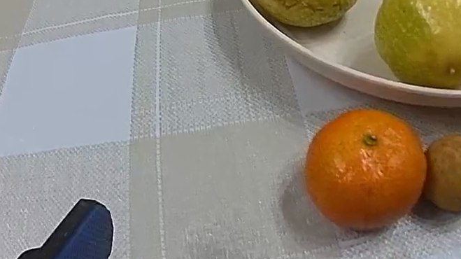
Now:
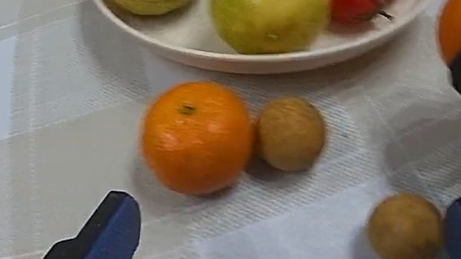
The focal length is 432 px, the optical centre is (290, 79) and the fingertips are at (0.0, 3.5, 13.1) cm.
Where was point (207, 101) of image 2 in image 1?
[388, 133]
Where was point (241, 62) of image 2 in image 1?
[409, 92]
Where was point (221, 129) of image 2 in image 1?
[403, 165]
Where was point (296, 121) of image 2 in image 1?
out of view
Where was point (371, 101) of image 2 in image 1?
out of view
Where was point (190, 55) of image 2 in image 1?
[355, 77]
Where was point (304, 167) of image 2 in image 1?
out of view
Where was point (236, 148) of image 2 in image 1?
[415, 186]
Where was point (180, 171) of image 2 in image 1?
[354, 204]
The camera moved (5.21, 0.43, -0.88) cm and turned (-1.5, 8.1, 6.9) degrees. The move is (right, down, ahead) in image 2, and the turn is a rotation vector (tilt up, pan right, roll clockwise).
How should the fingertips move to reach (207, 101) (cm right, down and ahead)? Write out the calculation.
In image 1: (388, 133)
Lens distortion: small
Without the rotation = (388, 133) rotated by (1.5, -8.1, -6.9) degrees = (330, 112)
Parallax in x = 330 − 207 = 123 px
Pixels from centre = 330 − 290 = 40 px
Depth = (focal length × move right − pixels from centre × move ahead) ÷ parallax = (432 × 5.21 − 40 × (-0.88)) ÷ 123 = (2250.72 − (-35.2)) ÷ 123 = 2285.92 ÷ 123 = 18.6 cm
Right of the camera = (x − centre x) × depth ÷ focal length = (207 − 290) × 18.6 ÷ 432 = -3.6 cm
Down from the camera = (y − centre y) × depth ÷ focal length = (101 − 79) × 18.6 ÷ 432 = 0.9 cm
From the fingertips = (right, down, depth) − fingertips = (-3.6, 0.9, 18.6) − (0.0, 3.5, 13.1) = (-3.6, -2.6, 5.5) cm
Between the fingers? no
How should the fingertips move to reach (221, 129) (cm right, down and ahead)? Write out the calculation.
In image 1: (403, 165)
Lens distortion: small
Without the rotation = (403, 165) rotated by (1.5, -8.1, -6.9) degrees = (348, 141)
Parallax in x = 348 − 221 = 127 px
Pixels from centre = 348 − 290 = 58 px
Depth = (focal length × move right − pixels from centre × move ahead) ÷ parallax = (432 × 5.21 − 58 × (-0.88)) ÷ 127 = (2250.72 − (-51.04)) ÷ 127 = 2301.76 ÷ 127 = 18.1 cm
Right of the camera = (x − centre x) × depth ÷ focal length = (221 − 290) × 18.1 ÷ 432 = -2.9 cm
Down from the camera = (y − centre y) × depth ÷ focal length = (129 − 79) × 18.1 ÷ 432 = 2.1 cm
From the fingertips = (right, down, depth) − fingertips = (-2.9, 2.1, 18.1) − (0.0, 3.5, 13.1) = (-2.9, -1.4, 5.0) cm
Between the fingers? no
